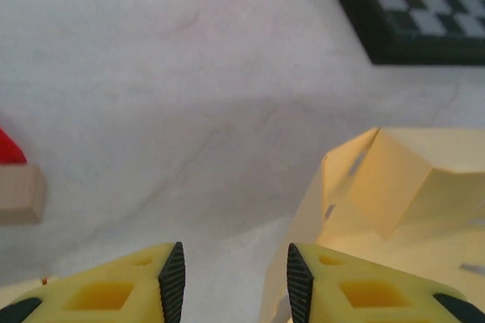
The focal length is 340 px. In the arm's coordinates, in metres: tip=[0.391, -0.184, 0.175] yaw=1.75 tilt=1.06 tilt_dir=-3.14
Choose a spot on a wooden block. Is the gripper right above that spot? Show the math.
Wooden block: pixel (12, 187)
Going straight down, the gripper lands at: (162, 316)
Error right in the picture ≈ -0.102 m
Error up in the picture ≈ 0.065 m
Picture right, in the arm's axes = (cos(yaw), sin(yaw)) = (cos(1.75), sin(1.75)) = (-0.178, 0.984)
Picture up, in the arm's axes = (-sin(yaw), cos(yaw)) = (-0.984, -0.178)
Move = error right × picture right + error up × picture up = -0.102 × (-0.178, 0.984) + 0.065 × (-0.984, -0.178) = (-0.046, -0.112) m
Target = tip + move = (0.391, -0.184) + (-0.046, -0.112) = (0.345, -0.296) m
Distance to move = √((-0.046)² + (-0.112)²) = 0.121 m
Lined up (within 0.02 m)? 0.121 ≥ 0.02, so no
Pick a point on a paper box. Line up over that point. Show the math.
Paper box: pixel (405, 191)
Going straight down, the gripper lands at: (162, 316)
Error right in the picture ≈ 0.094 m
Error up in the picture ≈ 0.043 m
Picture right, in the arm's axes = (cos(yaw), sin(yaw)) = (cos(1.75), sin(1.75)) = (-0.178, 0.984)
Picture up, in the arm's axes = (-sin(yaw), cos(yaw)) = (-0.984, -0.178)
Move = error right × picture right + error up × picture up = 0.094 × (-0.178, 0.984) + 0.043 × (-0.984, -0.178) = (-0.059, 0.085) m
Target = tip + move = (0.391, -0.184) + (-0.059, 0.085) = (0.332, -0.099) m
Distance to move = √((-0.059)² + 0.085²) = 0.103 m
Lined up already (within 0.02 m)? 0.103 ≥ 0.02, so no
